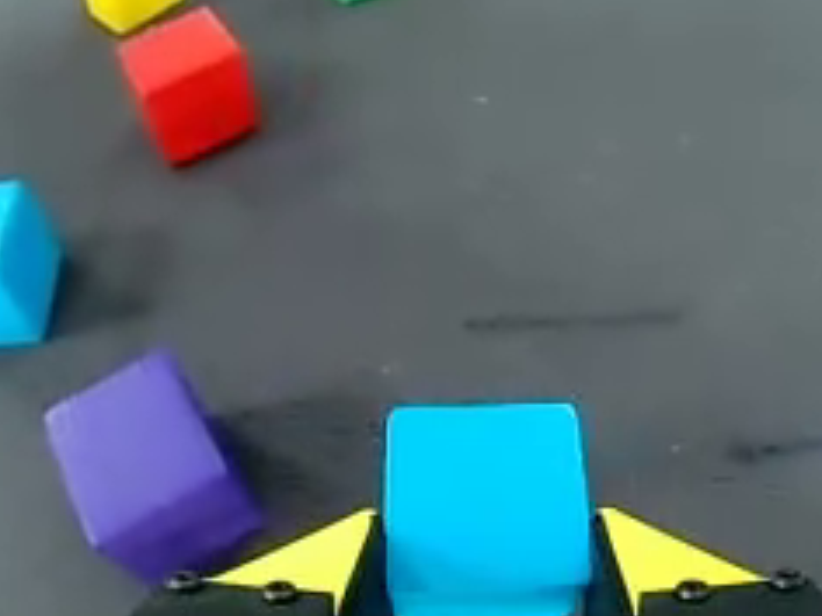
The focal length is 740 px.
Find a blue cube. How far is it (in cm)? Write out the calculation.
Position in the image: (485, 513)
Endpoints: (381, 516), (590, 516)
Size in the image = 590 − 381 = 209 px
Actual size ≈ 3.1 cm
Depth = focal length × actual size ÷ size in the image = 740 × 3.1 ÷ 209 = 11.0 cm
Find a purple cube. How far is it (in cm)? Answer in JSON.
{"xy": [151, 461], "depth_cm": 11.5}
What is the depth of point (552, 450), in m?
0.109
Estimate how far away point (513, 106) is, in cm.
22.1
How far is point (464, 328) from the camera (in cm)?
17.2
